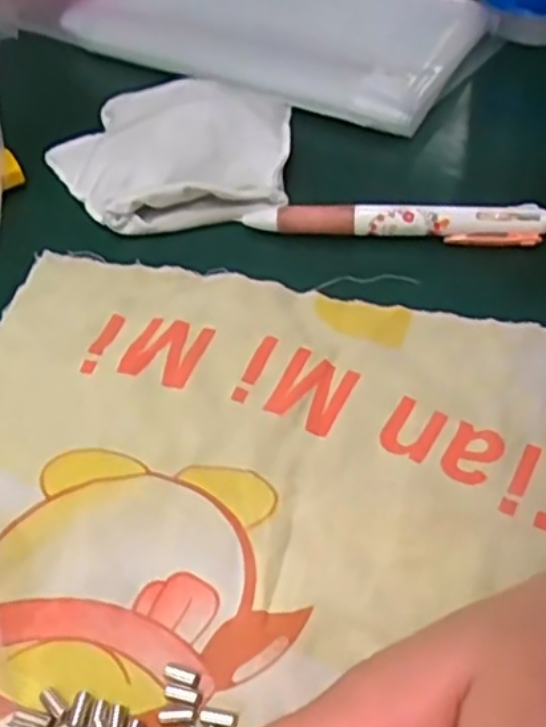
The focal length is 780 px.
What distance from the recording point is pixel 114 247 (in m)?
0.361

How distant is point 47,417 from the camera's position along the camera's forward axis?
30.2 centimetres

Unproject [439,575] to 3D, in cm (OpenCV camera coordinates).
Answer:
(5.5, 7.0, 25.0)

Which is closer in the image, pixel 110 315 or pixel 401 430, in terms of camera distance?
pixel 401 430

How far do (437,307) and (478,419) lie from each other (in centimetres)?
5.9

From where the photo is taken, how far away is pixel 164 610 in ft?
0.812

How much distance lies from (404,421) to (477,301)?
0.224ft

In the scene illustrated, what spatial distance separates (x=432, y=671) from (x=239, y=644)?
0.290 feet

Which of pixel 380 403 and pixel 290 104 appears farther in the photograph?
pixel 290 104

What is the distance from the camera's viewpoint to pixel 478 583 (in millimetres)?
246

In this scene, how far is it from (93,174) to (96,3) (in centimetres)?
16.8

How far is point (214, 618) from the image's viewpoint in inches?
9.60

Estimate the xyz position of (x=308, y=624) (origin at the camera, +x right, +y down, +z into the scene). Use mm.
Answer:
(11, 81, 237)

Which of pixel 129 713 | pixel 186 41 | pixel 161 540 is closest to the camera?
pixel 129 713

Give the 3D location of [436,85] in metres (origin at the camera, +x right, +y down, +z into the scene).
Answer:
(0.087, -0.147, 0.416)

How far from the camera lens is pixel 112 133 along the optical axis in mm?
398

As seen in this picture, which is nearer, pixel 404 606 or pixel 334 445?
pixel 404 606

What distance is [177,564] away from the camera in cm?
25.8

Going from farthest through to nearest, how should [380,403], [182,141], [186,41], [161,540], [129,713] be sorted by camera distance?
[186,41], [182,141], [380,403], [161,540], [129,713]

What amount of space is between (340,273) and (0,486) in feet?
0.535

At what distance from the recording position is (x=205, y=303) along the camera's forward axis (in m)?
0.336

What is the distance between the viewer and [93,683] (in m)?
0.235

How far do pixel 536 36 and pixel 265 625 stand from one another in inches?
15.22
